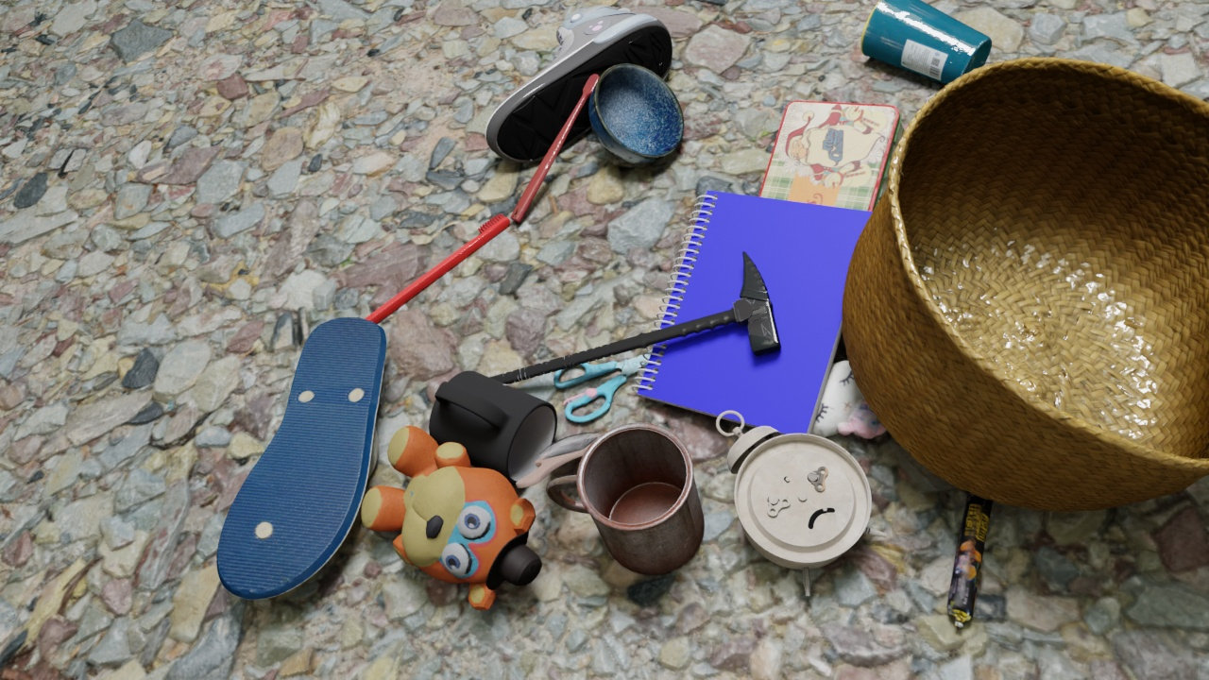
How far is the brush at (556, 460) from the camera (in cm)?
73.0
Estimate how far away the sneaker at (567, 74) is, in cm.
105.1
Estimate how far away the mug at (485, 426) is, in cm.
76.6
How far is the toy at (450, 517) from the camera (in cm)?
73.0
